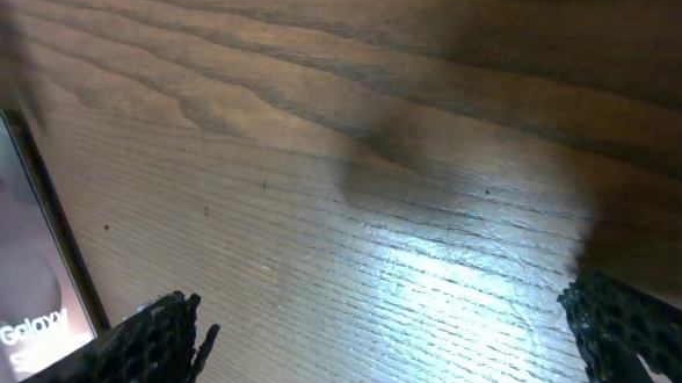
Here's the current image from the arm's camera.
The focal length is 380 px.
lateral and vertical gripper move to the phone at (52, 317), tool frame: 19.1 cm to the left, 10.0 cm down.
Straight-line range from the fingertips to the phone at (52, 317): 23.7 cm.
